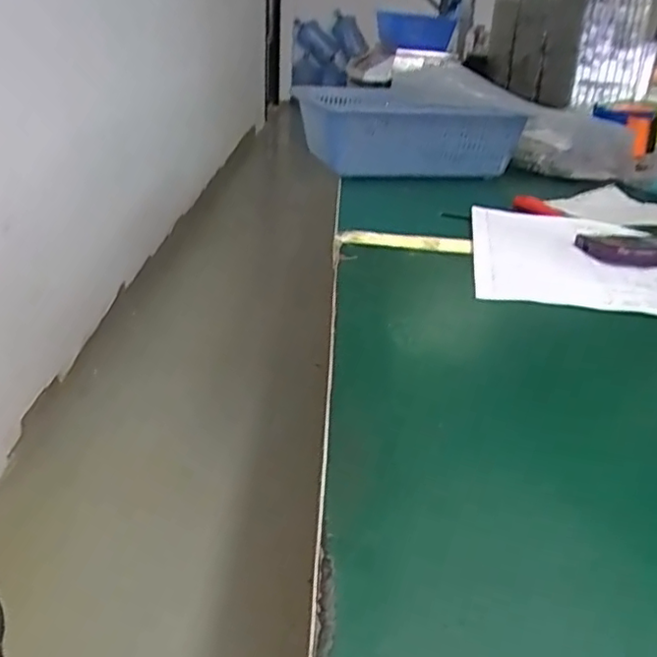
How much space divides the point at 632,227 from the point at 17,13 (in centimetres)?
153.8

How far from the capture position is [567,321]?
511 mm

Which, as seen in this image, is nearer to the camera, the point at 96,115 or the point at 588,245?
the point at 588,245

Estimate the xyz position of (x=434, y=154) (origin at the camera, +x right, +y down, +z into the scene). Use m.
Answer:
(0.150, -0.247, 0.904)

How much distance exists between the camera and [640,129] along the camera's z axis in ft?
3.479

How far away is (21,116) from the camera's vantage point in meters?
1.503

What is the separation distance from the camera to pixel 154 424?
198.8 centimetres

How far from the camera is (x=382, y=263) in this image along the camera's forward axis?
1.934 ft

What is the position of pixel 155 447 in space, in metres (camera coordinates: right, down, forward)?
(-0.569, 0.391, 2.096)

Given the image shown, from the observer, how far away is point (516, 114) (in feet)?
2.940

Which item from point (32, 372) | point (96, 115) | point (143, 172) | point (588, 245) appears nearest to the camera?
point (588, 245)

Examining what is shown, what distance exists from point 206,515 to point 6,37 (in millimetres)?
1369

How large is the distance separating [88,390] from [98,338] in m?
0.237

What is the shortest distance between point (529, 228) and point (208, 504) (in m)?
1.546

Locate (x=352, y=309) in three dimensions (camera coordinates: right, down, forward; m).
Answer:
(0.023, -0.019, 0.615)

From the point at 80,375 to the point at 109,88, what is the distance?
93.6 centimetres

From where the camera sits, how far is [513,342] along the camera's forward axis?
1.817ft

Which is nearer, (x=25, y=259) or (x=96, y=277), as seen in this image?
(x=25, y=259)

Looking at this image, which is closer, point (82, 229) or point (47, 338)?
point (82, 229)

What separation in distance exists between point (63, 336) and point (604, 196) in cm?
169.5

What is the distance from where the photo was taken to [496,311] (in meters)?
0.527

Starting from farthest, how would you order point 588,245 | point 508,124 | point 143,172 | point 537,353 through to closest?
1. point 143,172
2. point 508,124
3. point 588,245
4. point 537,353

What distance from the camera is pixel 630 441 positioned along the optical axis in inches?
24.29
